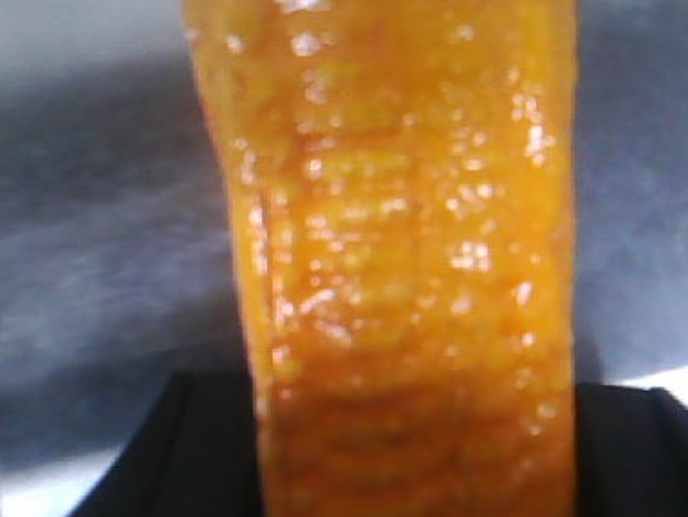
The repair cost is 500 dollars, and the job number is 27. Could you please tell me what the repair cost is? The repair cost is 500 dollars.
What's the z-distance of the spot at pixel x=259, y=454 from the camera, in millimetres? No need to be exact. 96 mm.
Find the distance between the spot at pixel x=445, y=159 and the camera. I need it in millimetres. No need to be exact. 88 mm.
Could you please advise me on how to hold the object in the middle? Gently but firmly, from both sides.
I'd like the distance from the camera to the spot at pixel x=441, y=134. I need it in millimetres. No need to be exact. 88 mm.
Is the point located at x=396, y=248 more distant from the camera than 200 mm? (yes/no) No.
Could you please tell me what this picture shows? It is a blurry close-up of a shiny, bumpy orange-yellow object in front of a grey surface, with dark gripper parts on either side at the bottom.
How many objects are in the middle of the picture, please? Just one.
